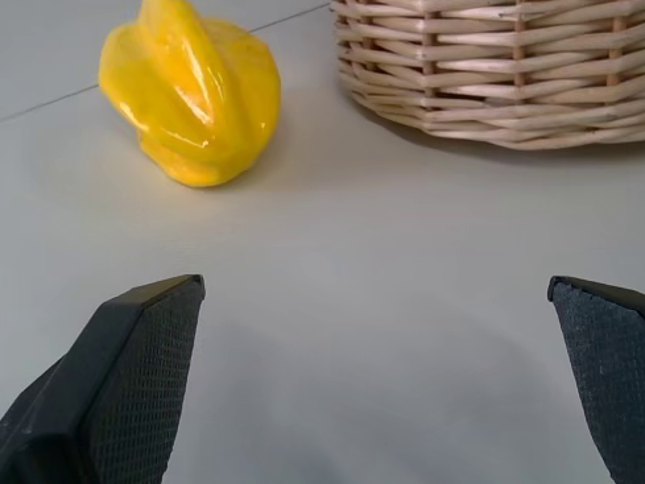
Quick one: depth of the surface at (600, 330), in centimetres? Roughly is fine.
8
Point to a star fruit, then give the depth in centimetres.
(191, 86), 20 cm
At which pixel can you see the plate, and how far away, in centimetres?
Not visible.
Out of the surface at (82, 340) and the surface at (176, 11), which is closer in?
surface at (82, 340)
